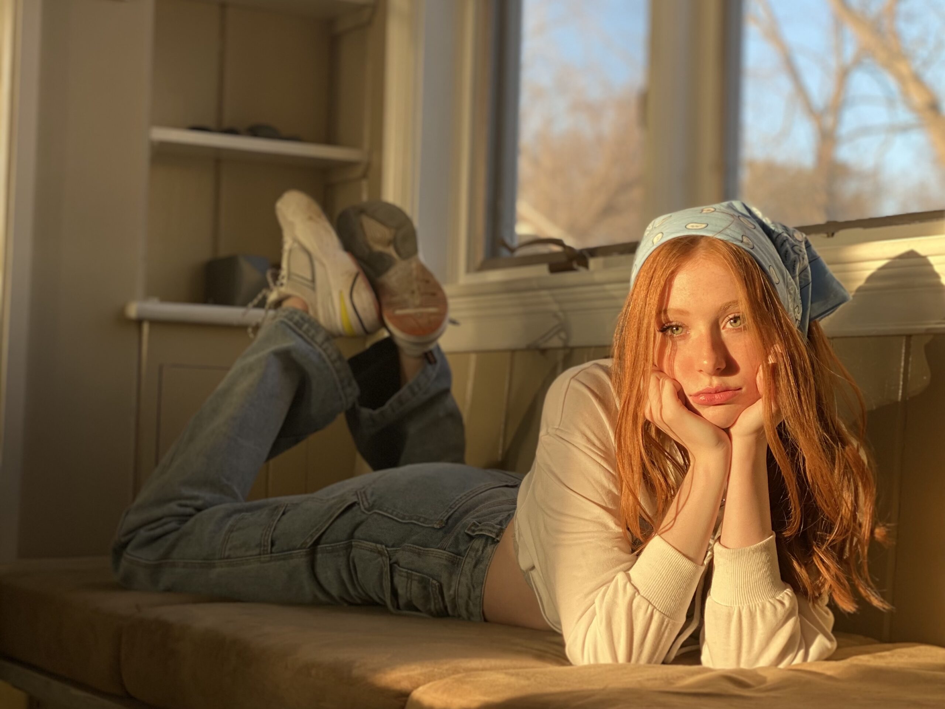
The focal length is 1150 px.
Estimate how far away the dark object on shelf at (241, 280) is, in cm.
276.4
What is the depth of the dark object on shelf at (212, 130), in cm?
283.2
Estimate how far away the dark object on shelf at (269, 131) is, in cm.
285.2
